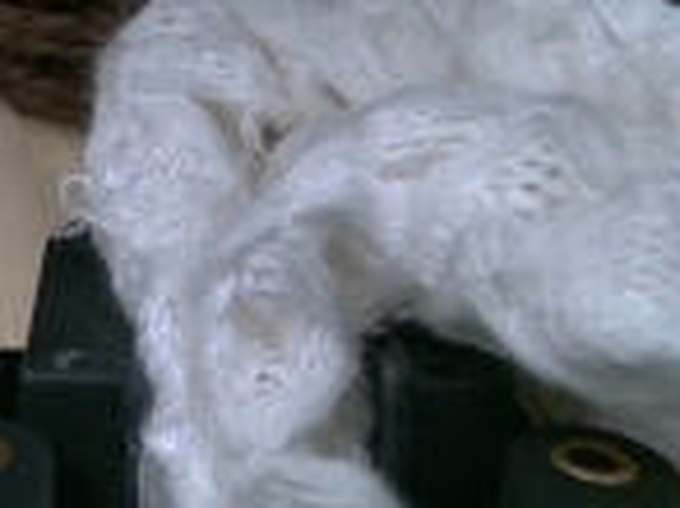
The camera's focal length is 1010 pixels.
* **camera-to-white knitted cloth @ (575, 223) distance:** 0.076 metres
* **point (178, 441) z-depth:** 0.076 metres
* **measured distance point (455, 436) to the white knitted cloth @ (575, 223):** 0.018 metres
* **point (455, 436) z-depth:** 0.078 metres
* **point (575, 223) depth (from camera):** 0.076 metres
